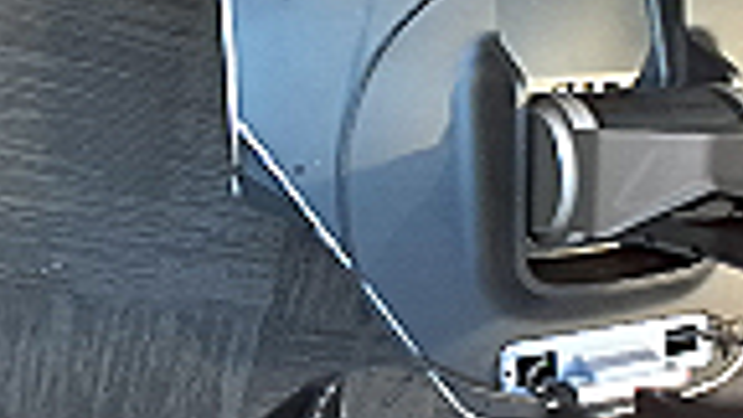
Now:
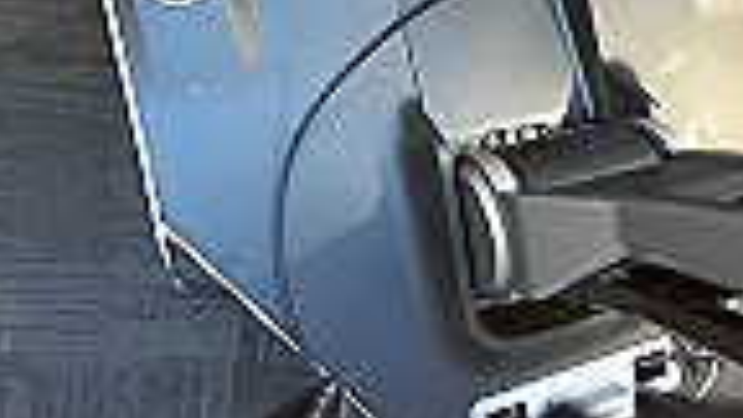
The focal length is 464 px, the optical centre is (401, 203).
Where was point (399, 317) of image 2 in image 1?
[449, 248]
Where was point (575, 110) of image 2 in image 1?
[648, 76]
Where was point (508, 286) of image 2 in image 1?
[567, 227]
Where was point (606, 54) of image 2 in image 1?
[690, 20]
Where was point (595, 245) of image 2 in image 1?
[677, 177]
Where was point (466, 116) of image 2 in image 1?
[540, 64]
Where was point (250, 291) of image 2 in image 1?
[311, 199]
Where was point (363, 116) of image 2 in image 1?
[442, 44]
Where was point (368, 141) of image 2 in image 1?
[444, 71]
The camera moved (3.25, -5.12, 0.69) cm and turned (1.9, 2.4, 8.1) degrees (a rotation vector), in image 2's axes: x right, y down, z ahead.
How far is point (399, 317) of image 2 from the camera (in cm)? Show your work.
Match in image 1: (449, 248)
Lens distortion: small
Corrected for the turn = (449, 248) rotated by (-1.9, -2.4, -8.1) degrees = (437, 257)
Shift in y = 257 − 317 = -60 px
Pixels from centre = 257 − 203 = 54 px
Depth = (focal length × move down − pixels from centre × move ahead) / shift = (464 × (-5.12) − 54 × 0.69) / (-60) = (-2375.68 − 37.26) / (-60) = -2412.94 / (-60) = 40.2 cm
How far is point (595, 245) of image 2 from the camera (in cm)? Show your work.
Match in image 1: (677, 177)
Lens distortion: small
Corrected for the turn = (677, 177) rotated by (-1.9, -2.4, -8.1) degrees = (646, 157)
Shift in y = 157 − 245 = -88 px
Pixels from centre = 157 − 203 = -46 px
Depth = (focal length × move down − pixels from centre × move ahead) / shift = (464 × (-5.12) − (-46) × 0.69) / (-88) = (-2375.68 − (-31.74)) / (-88) = -2343.94 / (-88) = 26.6 cm
